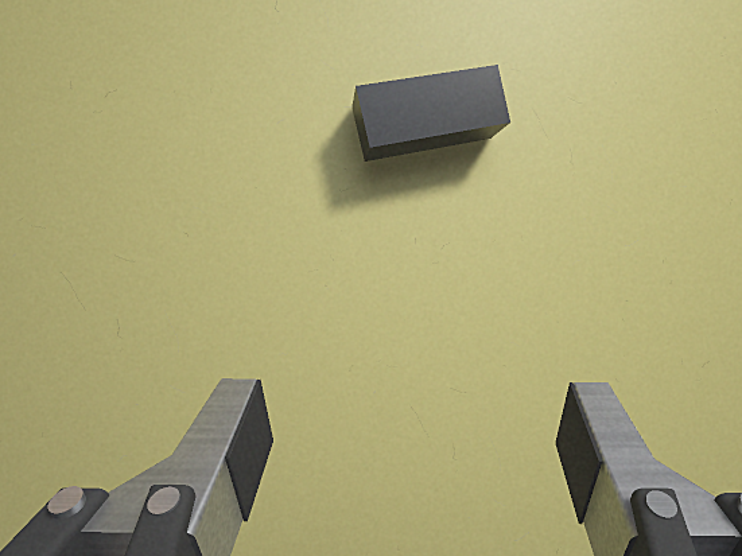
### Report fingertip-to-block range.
18.9 cm

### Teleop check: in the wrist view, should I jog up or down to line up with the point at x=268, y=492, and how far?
16.2 cm down

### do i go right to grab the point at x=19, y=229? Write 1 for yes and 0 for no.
0

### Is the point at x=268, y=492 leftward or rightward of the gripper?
left

